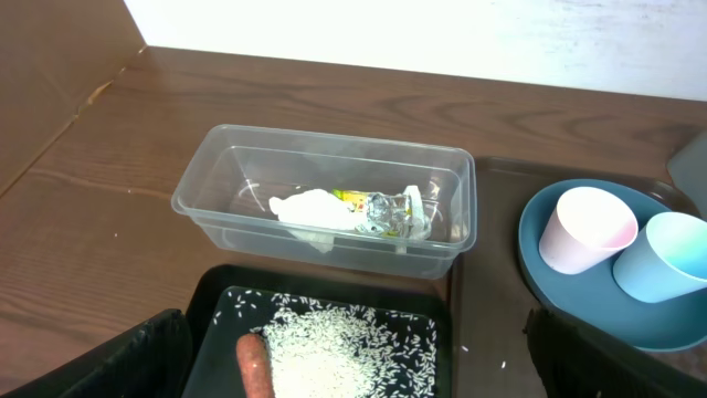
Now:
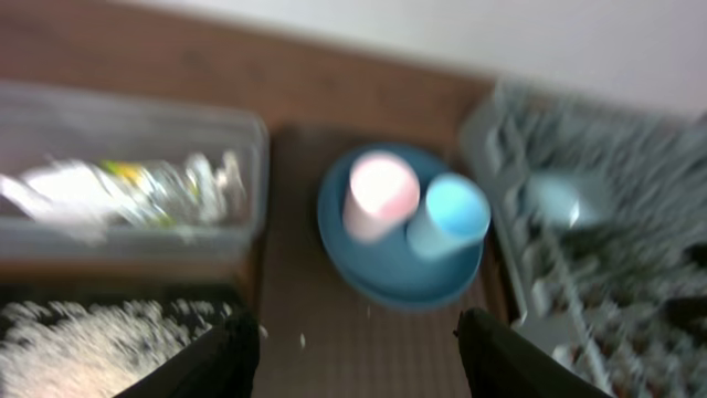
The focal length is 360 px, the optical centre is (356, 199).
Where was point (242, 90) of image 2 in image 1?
[435, 131]
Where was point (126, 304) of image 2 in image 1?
[350, 306]
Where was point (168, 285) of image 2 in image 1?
[381, 295]
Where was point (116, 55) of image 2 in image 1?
[337, 110]
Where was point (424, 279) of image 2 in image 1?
[641, 324]
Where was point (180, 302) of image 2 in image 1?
[391, 311]
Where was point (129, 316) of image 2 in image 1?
[352, 316]
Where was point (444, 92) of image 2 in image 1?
[648, 124]
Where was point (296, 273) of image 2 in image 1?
[493, 299]
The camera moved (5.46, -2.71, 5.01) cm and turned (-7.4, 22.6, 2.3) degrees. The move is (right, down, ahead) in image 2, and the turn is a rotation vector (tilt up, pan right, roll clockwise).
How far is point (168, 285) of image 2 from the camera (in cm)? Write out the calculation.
Same point in image 1: (381, 295)
Lens distortion: small
Without the rotation = (381, 295) rotated by (7.4, -22.6, -2.3) degrees = (239, 251)
Shift in x = 239 - 168 = 71 px
Pixels from centre = 239 - 356 = -117 px
Depth = (focal length * move right - pixels from centre * move ahead) / shift = (360 * 5.46 - (-117) * 5.01) / 71 = (1965.6 - (-586.17)) / 71 = 2551.77 / 71 = 35.9 cm
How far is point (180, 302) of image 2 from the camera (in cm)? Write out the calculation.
Same point in image 1: (391, 311)
Lens distortion: small
Without the rotation = (391, 311) rotated by (7.4, -22.6, -2.3) degrees = (250, 266)
Shift in x = 250 - 180 = 70 px
Pixels from centre = 250 - 356 = -106 px
Depth = (focal length * move right - pixels from centre * move ahead) / shift = (360 * 5.46 - (-106) * 5.01) / 70 = (1965.6 - (-531.06)) / 70 = 2496.66 / 70 = 35.7 cm
